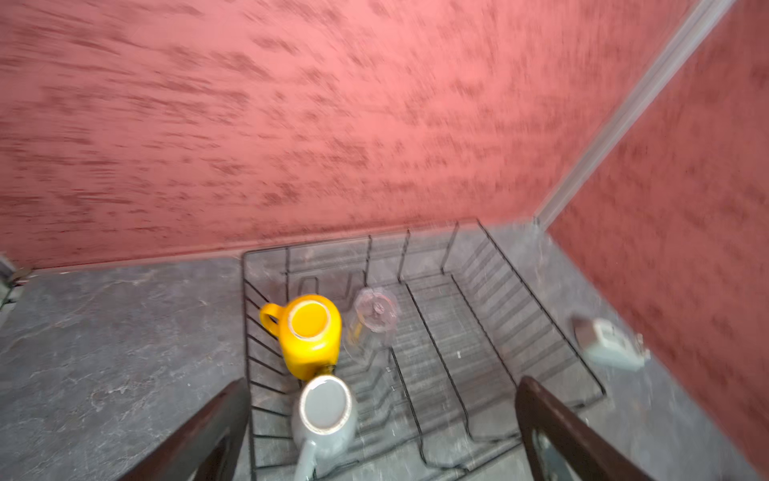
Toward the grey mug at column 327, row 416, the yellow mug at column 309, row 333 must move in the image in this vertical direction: down.
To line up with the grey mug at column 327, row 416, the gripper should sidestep left.
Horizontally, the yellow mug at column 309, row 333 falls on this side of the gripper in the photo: left
